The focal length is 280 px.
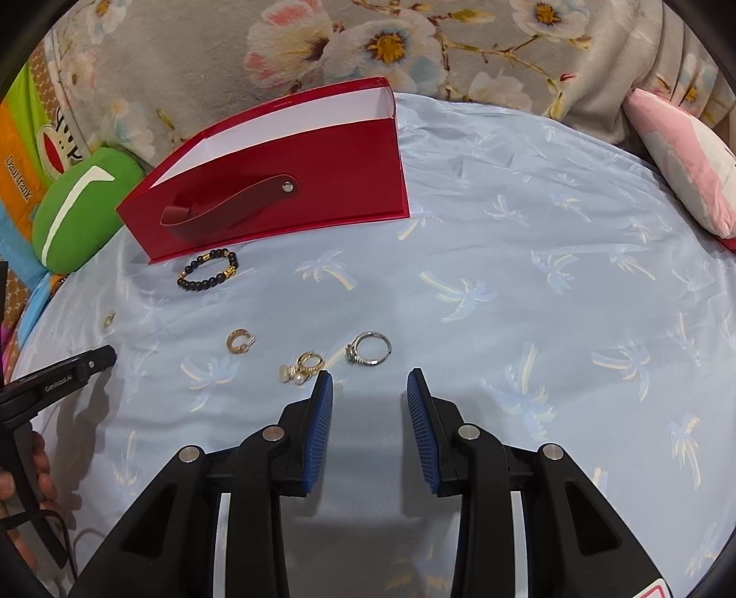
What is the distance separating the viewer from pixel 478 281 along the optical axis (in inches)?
7.05

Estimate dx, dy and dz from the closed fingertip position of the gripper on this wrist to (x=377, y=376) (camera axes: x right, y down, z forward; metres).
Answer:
(0.003, -0.002, 0.015)

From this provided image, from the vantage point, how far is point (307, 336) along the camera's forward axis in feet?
0.552

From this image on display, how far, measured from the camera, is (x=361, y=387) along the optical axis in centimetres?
14.2

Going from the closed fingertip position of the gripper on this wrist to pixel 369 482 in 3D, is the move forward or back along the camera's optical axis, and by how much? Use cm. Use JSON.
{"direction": "back", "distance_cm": 2.1}

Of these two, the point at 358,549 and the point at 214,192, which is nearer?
the point at 358,549

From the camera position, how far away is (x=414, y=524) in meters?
0.092

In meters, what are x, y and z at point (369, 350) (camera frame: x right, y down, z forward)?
(0.000, 0.023, 0.156)

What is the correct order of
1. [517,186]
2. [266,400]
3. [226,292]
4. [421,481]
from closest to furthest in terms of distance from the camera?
[421,481] < [266,400] < [226,292] < [517,186]

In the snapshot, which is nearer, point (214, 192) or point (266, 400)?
point (266, 400)

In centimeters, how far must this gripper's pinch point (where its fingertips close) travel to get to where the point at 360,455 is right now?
3.2

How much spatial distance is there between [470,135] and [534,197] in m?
0.160

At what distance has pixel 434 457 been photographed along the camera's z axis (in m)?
0.072

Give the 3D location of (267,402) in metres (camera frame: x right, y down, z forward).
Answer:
(-0.056, 0.051, 0.142)

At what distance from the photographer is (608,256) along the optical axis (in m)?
0.178

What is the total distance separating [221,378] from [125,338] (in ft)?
0.478

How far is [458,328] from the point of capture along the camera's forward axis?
157 mm

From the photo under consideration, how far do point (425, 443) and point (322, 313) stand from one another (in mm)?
116

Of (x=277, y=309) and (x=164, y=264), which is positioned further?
(x=164, y=264)

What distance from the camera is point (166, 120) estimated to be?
0.393 meters

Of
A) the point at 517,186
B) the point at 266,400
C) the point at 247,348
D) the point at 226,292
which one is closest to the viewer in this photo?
the point at 266,400

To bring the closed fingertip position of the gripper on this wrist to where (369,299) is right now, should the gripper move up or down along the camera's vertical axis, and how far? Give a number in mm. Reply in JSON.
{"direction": "up", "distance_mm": 43}

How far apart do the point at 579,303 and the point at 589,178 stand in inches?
10.65

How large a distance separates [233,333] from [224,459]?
128 millimetres

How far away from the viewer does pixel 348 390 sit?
14.1 cm

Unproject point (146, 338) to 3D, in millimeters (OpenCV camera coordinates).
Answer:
(-192, 25, 189)

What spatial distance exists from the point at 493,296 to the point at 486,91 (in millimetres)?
476
